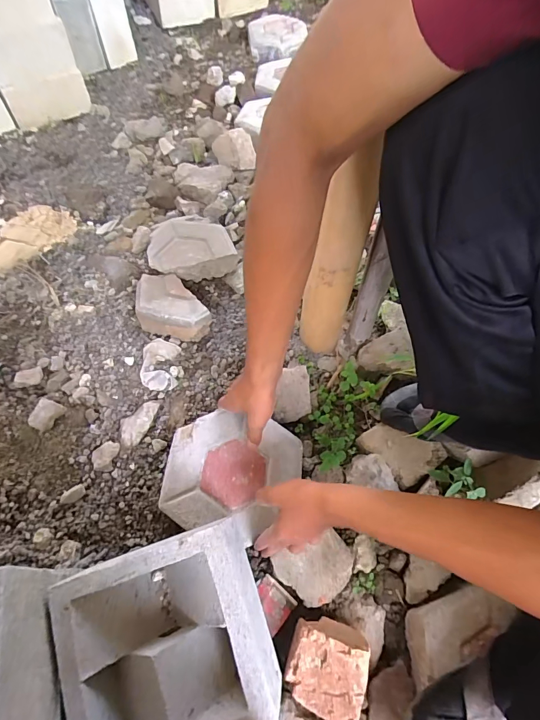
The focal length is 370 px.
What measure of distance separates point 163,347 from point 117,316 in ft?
0.421

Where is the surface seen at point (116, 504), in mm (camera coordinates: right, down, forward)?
(-234, 223, 561)

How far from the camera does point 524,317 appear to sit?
0.275m

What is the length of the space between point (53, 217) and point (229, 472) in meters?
0.698

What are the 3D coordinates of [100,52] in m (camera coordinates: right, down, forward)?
(-0.487, -0.885, 1.116)

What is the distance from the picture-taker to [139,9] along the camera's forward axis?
1.276m

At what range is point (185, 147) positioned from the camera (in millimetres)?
992

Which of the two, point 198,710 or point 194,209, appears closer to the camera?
point 198,710

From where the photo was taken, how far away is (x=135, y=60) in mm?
1163

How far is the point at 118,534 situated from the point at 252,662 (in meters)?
0.280

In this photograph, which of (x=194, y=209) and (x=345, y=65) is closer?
(x=345, y=65)

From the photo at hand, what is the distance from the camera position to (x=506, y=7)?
153mm

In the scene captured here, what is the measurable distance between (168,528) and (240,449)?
15.9 cm

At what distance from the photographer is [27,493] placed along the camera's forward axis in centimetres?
56.4

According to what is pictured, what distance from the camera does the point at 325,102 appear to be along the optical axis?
0.224 m

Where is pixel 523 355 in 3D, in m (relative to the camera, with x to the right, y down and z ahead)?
(0.218, -0.003, 0.308)

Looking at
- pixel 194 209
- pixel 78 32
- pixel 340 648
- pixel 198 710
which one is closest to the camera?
pixel 198 710

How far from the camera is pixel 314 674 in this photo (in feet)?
1.377

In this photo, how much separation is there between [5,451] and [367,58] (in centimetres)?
69.5

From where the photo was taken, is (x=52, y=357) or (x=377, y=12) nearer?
(x=377, y=12)

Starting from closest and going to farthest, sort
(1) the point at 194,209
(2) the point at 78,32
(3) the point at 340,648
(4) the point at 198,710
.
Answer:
(4) the point at 198,710 < (3) the point at 340,648 < (1) the point at 194,209 < (2) the point at 78,32

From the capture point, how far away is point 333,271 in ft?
1.699

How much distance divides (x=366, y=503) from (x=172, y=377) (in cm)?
39.4
